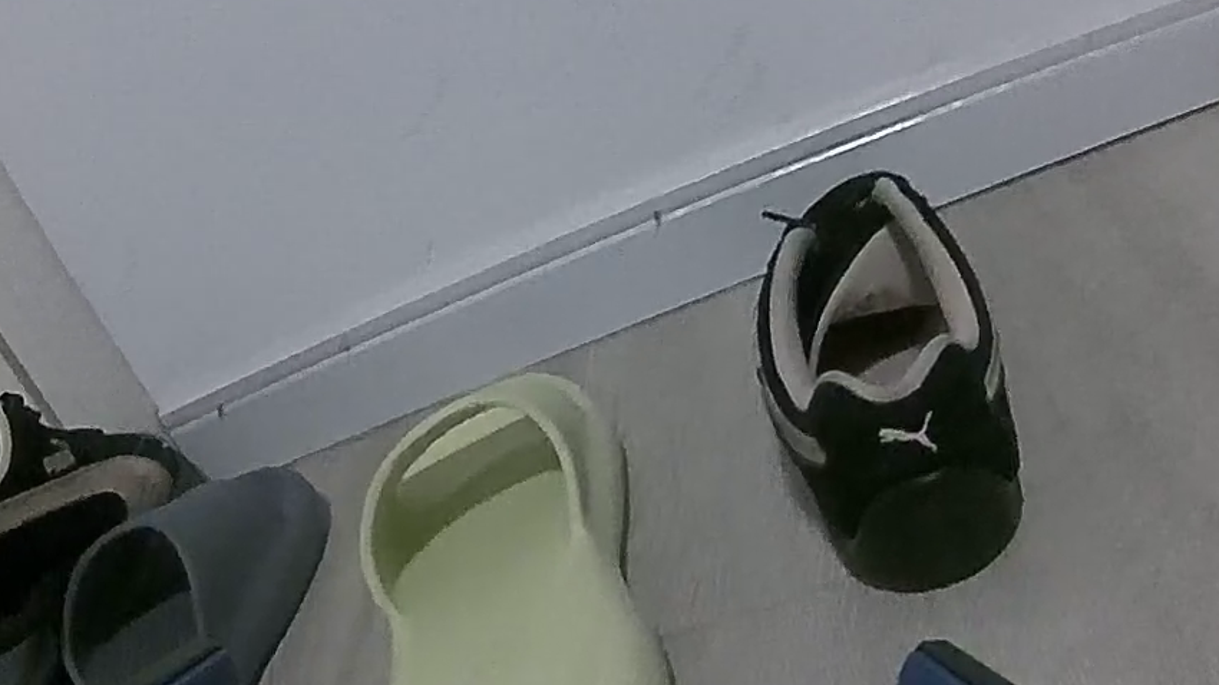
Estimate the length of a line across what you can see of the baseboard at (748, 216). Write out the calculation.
Real span ≈ 5.0 cm
Edges: (731, 170), (764, 257)
Span in the image = √((764 − 731)² + (257 − 170)²) = 93 px
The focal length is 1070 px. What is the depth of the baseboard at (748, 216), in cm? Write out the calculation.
Distance from the camera = focal length × real span ÷ span in the image = 1070 × 5.0 ÷ 93 = 57.5 cm
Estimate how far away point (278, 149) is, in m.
0.558
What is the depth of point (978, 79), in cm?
52.4
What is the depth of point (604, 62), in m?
0.534
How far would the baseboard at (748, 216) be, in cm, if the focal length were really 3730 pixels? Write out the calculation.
Distance from the camera = focal length × real span ÷ span in the image = 3730 × 5.0 ÷ 93 = 200.5 cm
